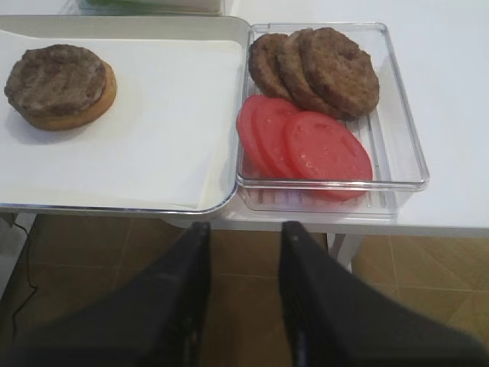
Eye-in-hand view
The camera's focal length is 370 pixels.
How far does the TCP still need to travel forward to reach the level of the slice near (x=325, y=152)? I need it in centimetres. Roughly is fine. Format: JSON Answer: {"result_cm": 18}
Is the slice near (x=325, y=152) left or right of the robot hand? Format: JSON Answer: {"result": "right"}
